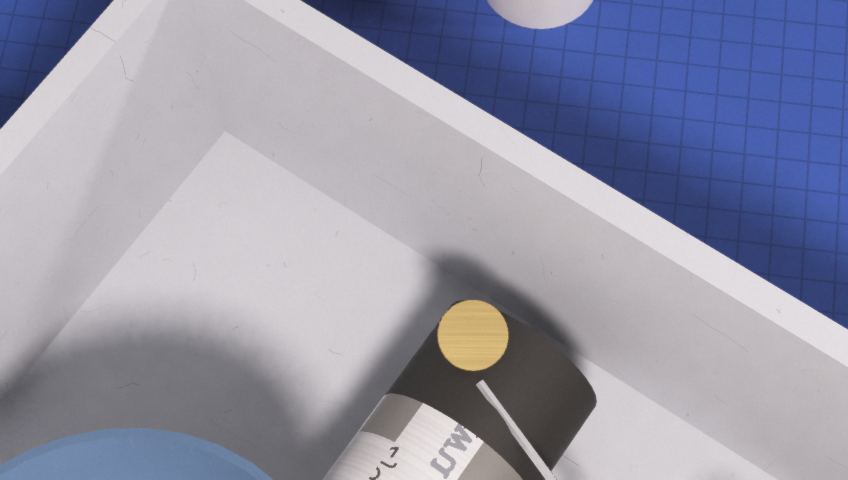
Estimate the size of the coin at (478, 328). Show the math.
Real size ≈ 2.3 cm
Endpoints: (448, 360), (497, 310)
Size in the image = √((497 − 448)² + (360 − 310)²) = 70 px
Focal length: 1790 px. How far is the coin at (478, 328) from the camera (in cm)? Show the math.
Distance from the camera = focal length × real size ÷ size in the image = 1790 × 2.3 ÷ 70 = 58.8 cm
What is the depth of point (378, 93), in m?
0.56
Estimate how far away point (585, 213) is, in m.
0.54
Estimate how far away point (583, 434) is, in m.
0.63
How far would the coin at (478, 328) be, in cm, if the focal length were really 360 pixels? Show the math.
Distance from the camera = focal length × real size ÷ size in the image = 360 × 2.3 ÷ 70 = 11.8 cm
